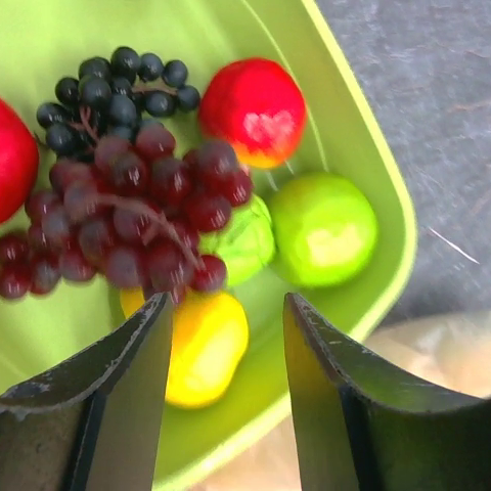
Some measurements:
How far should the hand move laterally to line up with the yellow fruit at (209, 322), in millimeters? Left 12 mm.
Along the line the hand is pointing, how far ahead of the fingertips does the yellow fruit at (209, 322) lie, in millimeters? ~50 mm.
